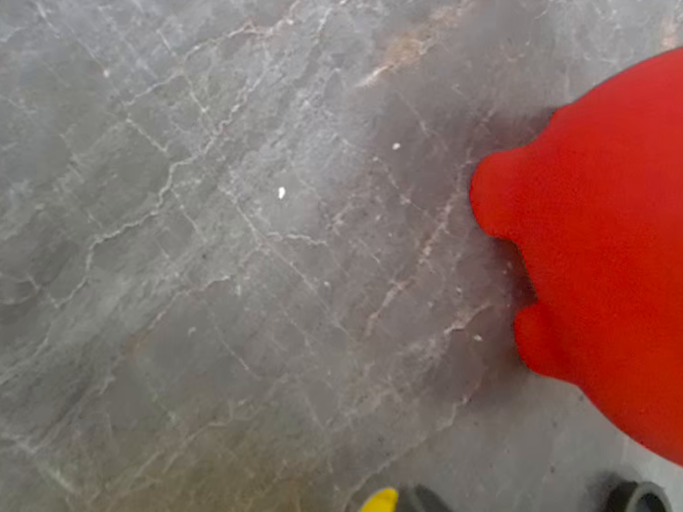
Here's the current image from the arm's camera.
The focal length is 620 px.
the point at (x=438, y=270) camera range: 21.5 cm
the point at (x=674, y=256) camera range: 18.0 cm
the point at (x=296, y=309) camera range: 17.7 cm
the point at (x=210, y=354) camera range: 15.9 cm
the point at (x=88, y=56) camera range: 13.4 cm
